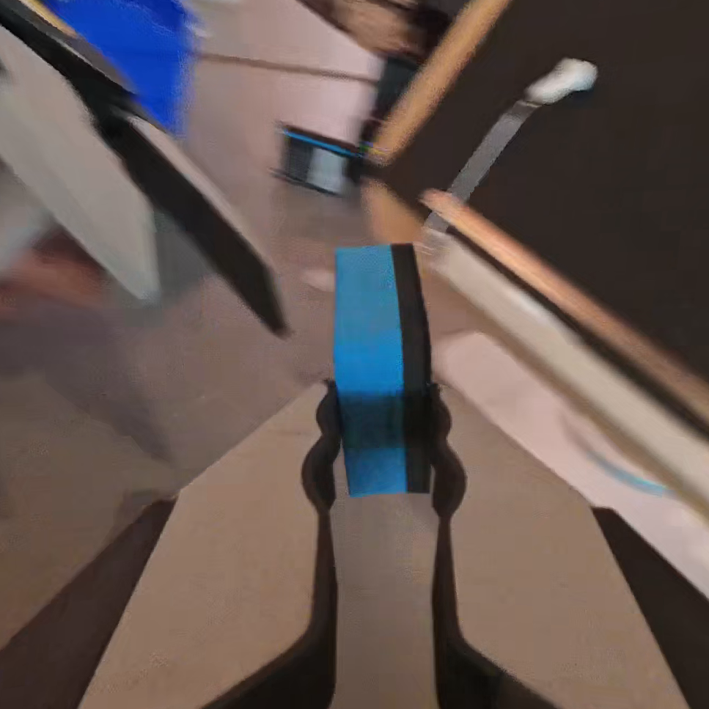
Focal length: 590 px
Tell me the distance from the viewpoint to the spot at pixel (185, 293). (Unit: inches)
13.7 in
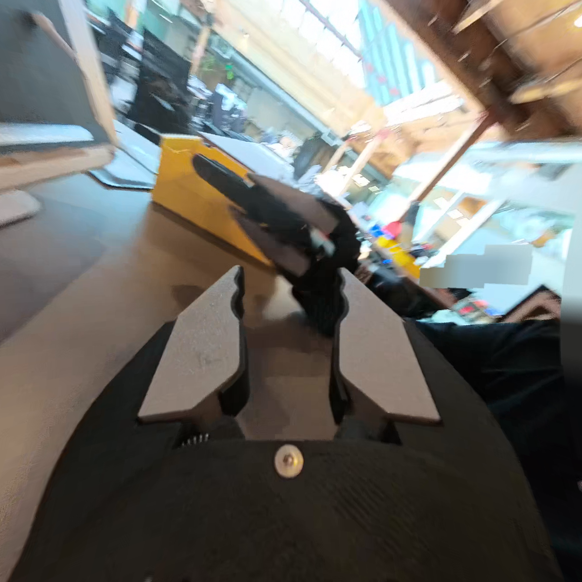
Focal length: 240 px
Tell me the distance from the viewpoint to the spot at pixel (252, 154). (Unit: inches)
91.2 in
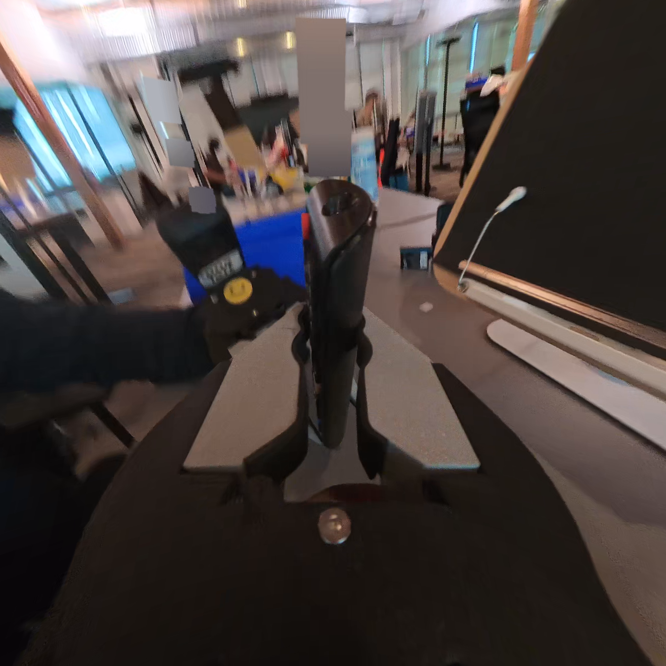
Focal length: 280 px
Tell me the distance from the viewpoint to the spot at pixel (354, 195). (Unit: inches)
3.4 in
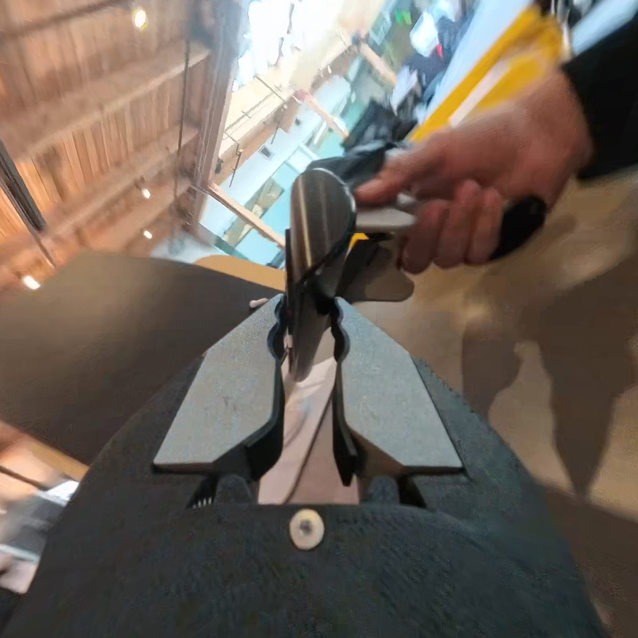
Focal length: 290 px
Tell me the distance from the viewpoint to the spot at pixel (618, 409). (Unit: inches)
5.7 in
